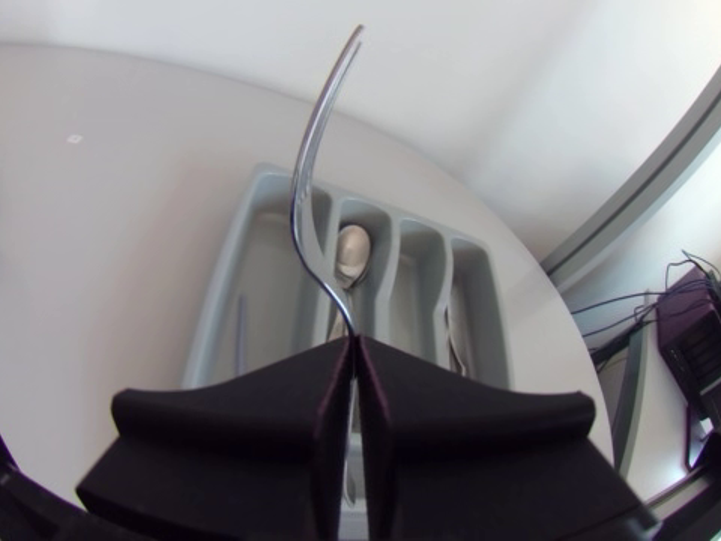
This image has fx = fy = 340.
dist the surface at column 561, row 196 to the spoon at column 349, row 247: 62.0 cm
deeper of the surface at column 627, row 364 and the spoon at column 349, row 247: the surface at column 627, row 364
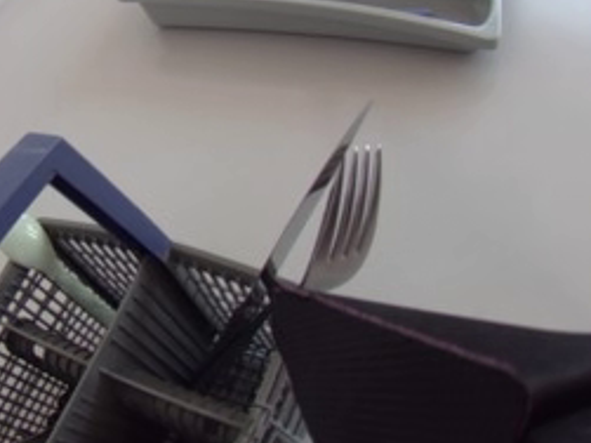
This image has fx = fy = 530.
dist the fork at column 340, row 217 to the surface at column 125, row 342: 11.7 cm
deeper of the fork at column 340, row 217 and the surface at column 538, row 114: the surface at column 538, row 114
